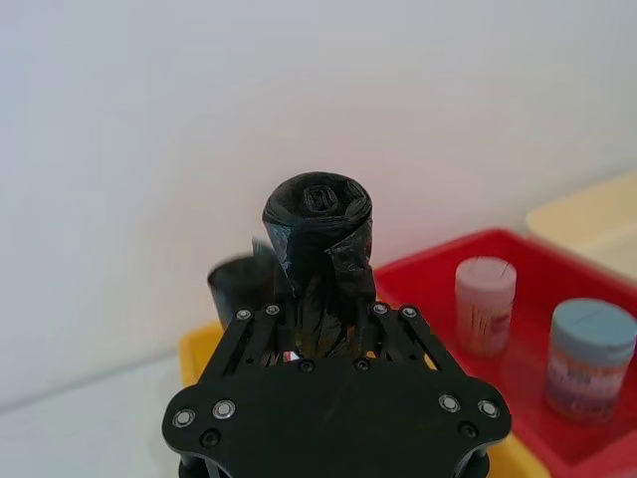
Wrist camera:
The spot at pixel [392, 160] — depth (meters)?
Depth: 0.440 meters.
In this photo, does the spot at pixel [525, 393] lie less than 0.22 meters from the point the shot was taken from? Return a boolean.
false
